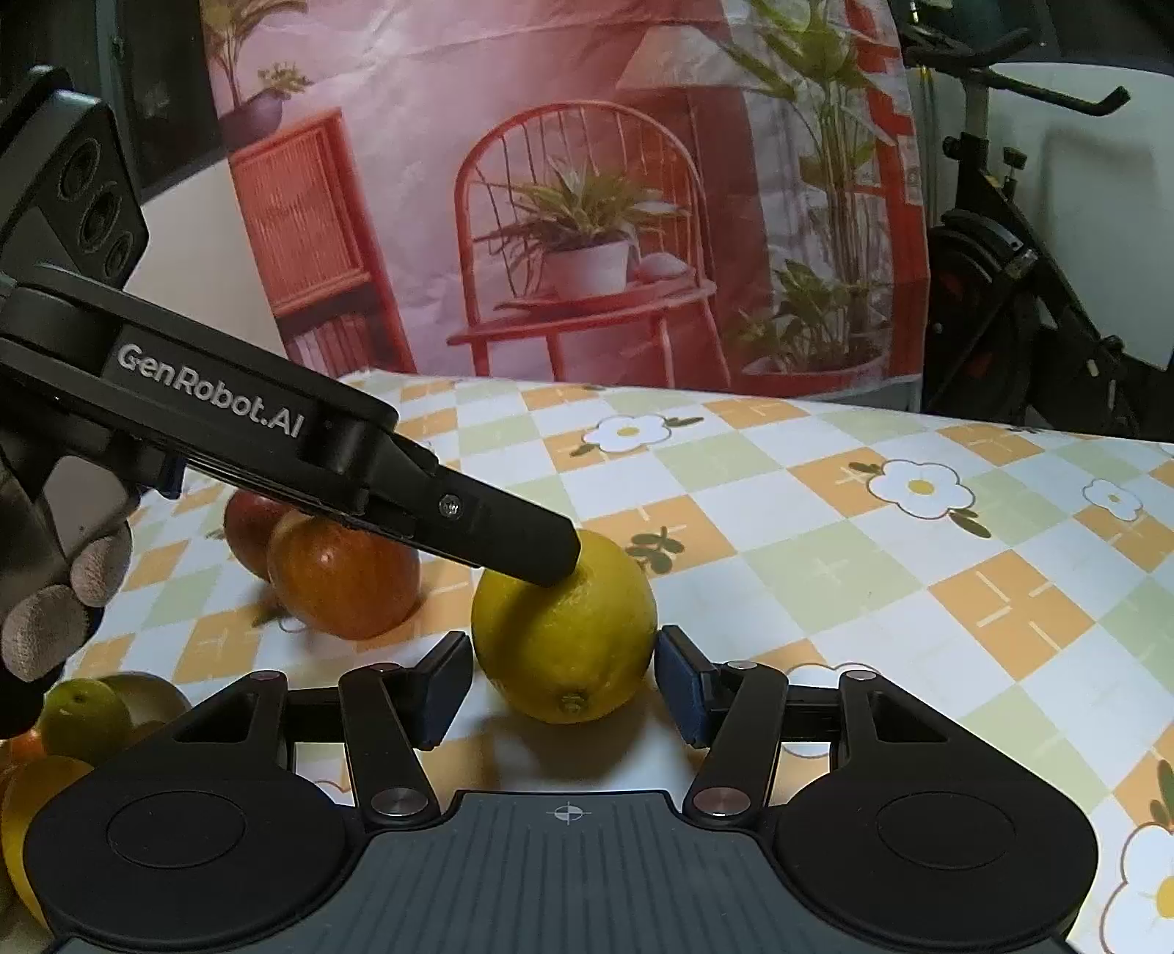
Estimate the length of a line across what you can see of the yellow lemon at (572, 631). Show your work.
Real span ≈ 4.7 cm
Opposite edges: (482, 671), (653, 596)
Span in the image = √((653 - 482)² + (671 - 596)²) = 187 px
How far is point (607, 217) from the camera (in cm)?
79.3
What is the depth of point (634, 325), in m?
0.892
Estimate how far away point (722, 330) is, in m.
0.915
